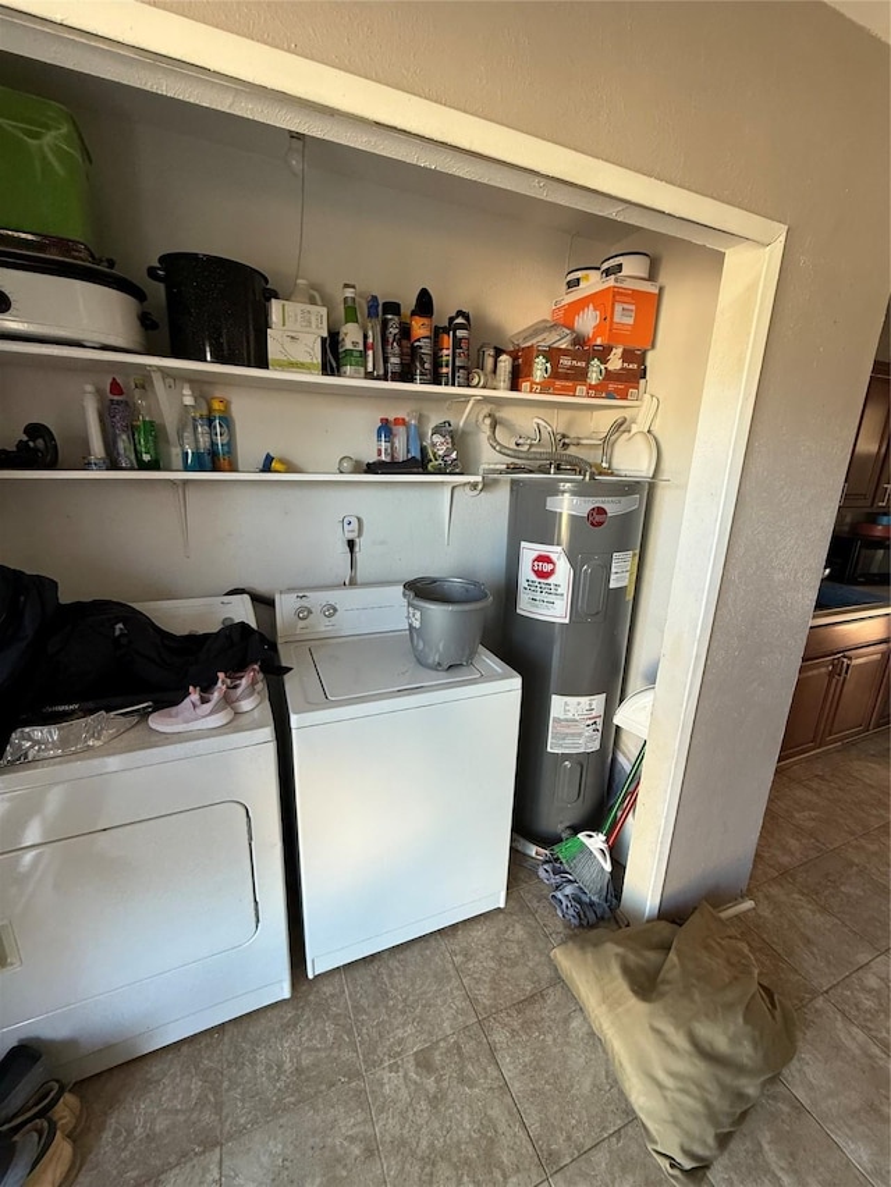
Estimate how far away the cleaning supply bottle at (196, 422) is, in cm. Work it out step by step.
Edges: (189, 385), (195, 471)
Real size: about 25.6 cm
Apparent size = sqrt((195 - 189)^2 + (471 - 385)^2) = 86 px
Focal length: about 500 px
Distance = focal length * real size / apparent size = 500 * 25.6 / 86 = 148.8 cm
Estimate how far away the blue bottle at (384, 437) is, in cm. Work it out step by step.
Edges: (383, 417), (384, 462)
Real size: about 15.6 cm
Apparent size = sqrt((384 - 383)^2 + (462 - 417)^2) = 45 px
Distance = focal length * real size / apparent size = 500 * 15.6 / 45 = 173.3 cm
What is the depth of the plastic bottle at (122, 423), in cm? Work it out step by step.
Edges: (115, 376), (125, 470)
Real size: about 26.2 cm
Apparent size = sqrt((125 - 115)^2 + (470 - 376)^2) = 95 px
Distance = focal length * real size / apparent size = 500 * 26.2 / 95 = 137.9 cm
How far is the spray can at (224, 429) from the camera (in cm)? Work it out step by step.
Edges: (219, 396), (225, 472)
Real size: about 23.0 cm
Apparent size = sqrt((225 - 219)^2 + (472 - 396)^2) = 76 px
Distance = focal length * real size / apparent size = 500 * 23.0 / 76 = 151.3 cm
